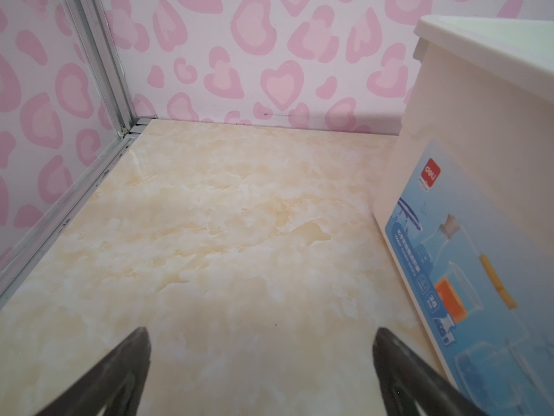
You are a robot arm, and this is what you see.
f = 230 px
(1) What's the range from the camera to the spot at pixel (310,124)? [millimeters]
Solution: roughly 451 mm
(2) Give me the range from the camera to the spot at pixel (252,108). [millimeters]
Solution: roughly 430 mm
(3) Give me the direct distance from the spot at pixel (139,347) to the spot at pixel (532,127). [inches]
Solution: roughly 7.5 in
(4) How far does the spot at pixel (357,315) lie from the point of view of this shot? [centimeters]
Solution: roughly 20.2 cm
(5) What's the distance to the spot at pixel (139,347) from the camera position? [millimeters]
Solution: roughly 83 mm
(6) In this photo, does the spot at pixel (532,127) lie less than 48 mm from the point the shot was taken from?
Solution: no
